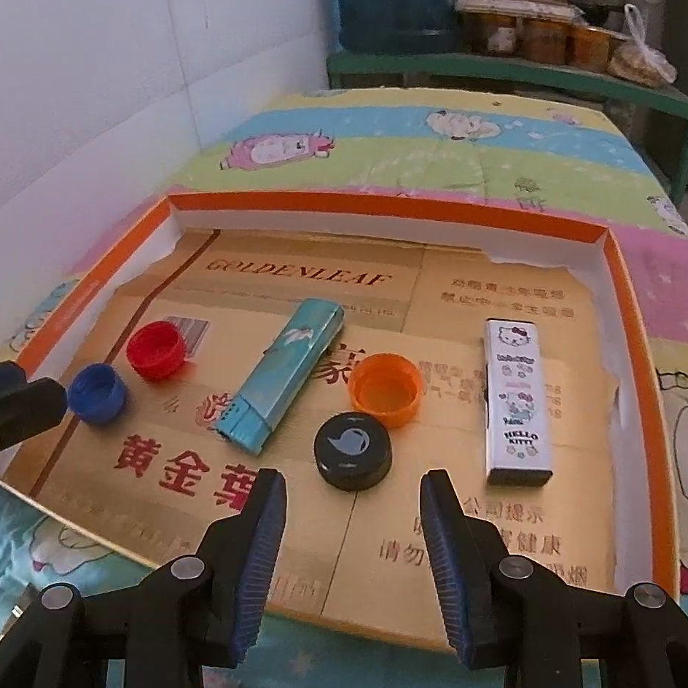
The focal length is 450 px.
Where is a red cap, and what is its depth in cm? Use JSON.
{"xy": [157, 350], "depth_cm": 21.5}
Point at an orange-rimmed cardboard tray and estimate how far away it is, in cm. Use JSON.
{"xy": [634, 332], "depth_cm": 17.8}
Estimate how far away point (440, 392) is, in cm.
19.4
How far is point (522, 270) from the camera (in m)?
0.251
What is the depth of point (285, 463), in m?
0.177
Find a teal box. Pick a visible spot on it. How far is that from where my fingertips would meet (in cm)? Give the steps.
Where the fingertips would meet: pixel (360, 488), depth ≈ 12.9 cm
Teal box: pixel (285, 374), depth ≈ 19.1 cm
Forward = object depth - fingertip depth = 19.1 - 12.9 = 6.2 cm
Right of the fingertips ≈ -3.2 cm
Down from the fingertips ≈ -3.2 cm
Straight-line distance = √(forward² + right² + down²) = √(6.2² + (-3.2)² + (-3.2)²) = 7.7 cm
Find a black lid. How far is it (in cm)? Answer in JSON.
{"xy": [352, 451], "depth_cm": 16.6}
